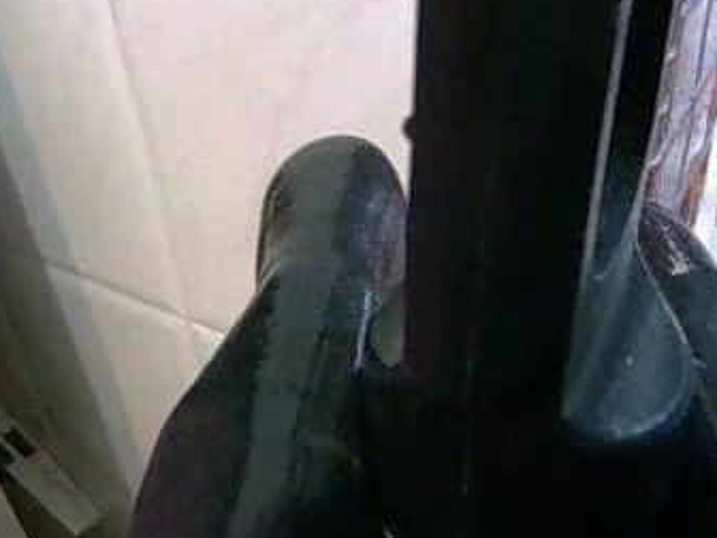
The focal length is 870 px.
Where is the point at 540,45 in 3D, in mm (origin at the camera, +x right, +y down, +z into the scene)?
(13, -15, 58)

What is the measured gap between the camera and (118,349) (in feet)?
1.98

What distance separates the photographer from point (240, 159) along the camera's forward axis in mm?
425

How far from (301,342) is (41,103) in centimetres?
47.8

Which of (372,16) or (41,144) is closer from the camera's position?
(372,16)

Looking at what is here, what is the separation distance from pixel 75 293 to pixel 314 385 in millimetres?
567

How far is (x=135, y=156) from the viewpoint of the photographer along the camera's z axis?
47.6 cm

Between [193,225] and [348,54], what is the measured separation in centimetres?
16.5

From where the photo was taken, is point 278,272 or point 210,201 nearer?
point 278,272

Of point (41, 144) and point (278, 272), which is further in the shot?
point (41, 144)

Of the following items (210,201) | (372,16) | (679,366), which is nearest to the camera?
(679,366)

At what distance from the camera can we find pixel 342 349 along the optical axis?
67 mm

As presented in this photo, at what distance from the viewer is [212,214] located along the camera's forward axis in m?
0.46

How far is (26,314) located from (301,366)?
0.65 m

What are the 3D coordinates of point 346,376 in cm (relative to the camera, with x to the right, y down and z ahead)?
(-0.1, 0.8, 6.5)

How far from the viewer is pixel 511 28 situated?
0.06 metres

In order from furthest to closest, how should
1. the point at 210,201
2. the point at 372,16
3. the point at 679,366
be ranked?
the point at 210,201, the point at 372,16, the point at 679,366

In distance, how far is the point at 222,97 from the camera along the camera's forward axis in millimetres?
408

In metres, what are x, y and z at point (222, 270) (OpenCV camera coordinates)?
(-0.073, 0.000, 0.484)

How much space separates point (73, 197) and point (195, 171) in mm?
121

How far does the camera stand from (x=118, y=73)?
445 mm

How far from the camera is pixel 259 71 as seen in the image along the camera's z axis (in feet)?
1.26

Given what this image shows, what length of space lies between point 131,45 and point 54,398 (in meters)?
0.38
